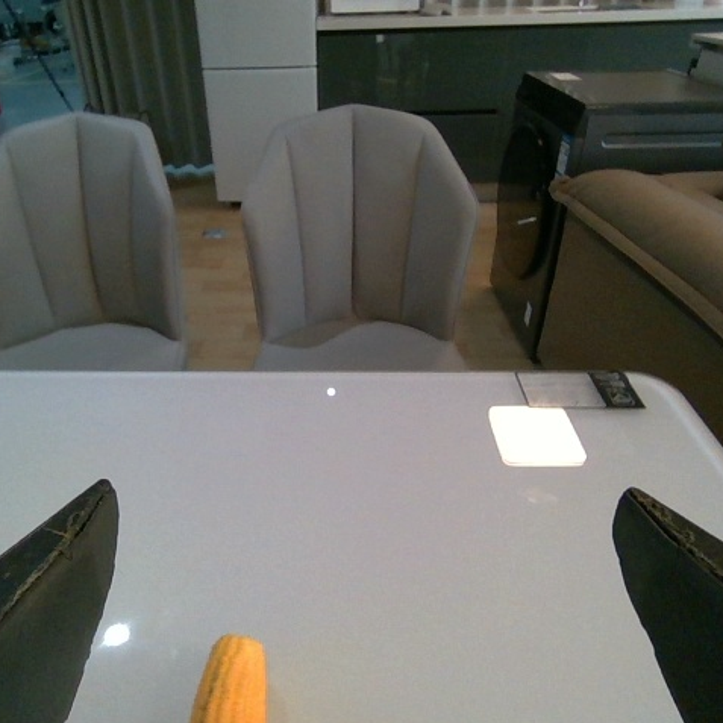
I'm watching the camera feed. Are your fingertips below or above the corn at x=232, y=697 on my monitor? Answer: Above
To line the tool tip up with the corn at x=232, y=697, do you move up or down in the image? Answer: Down
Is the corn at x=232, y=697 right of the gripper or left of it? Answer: Left
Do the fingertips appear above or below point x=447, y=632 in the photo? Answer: Above
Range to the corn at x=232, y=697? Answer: 35.9 centimetres
